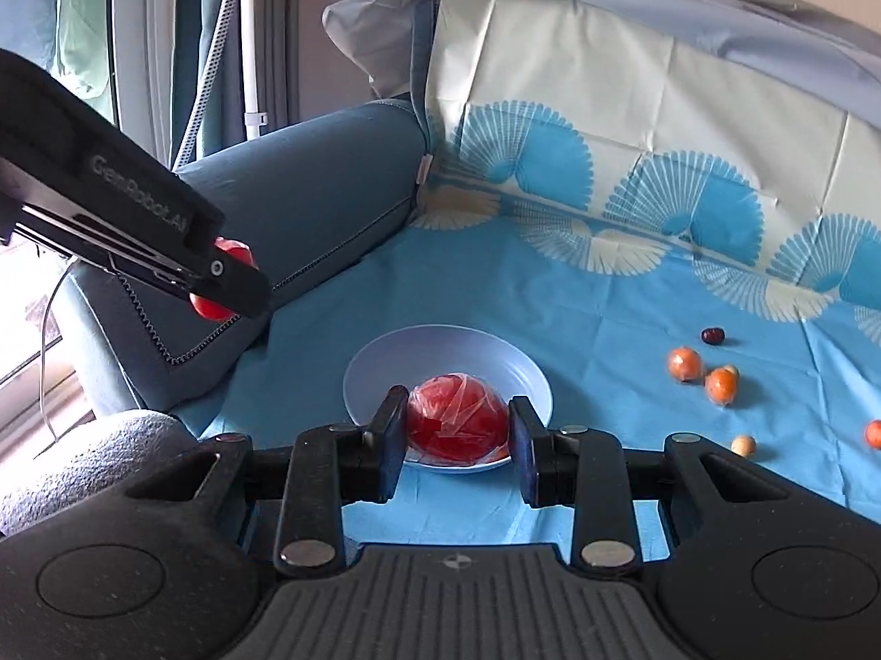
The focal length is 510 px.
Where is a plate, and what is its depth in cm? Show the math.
Location: (413, 354)
Edges: (345, 374), (544, 375)
Apparent span = sqrt((544 - 345)**2 + (375 - 374)**2) = 199 px
Physical span ~ 19.8 cm
Distance = focal length * physical span / apparent span = 510 * 19.8 / 199 = 50.7 cm
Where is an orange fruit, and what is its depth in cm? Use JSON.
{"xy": [685, 364], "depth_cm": 53.7}
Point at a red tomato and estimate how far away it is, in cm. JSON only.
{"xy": [458, 419], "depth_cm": 12.8}
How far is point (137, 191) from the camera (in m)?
0.088
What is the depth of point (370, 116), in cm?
81.0
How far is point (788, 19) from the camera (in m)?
0.640
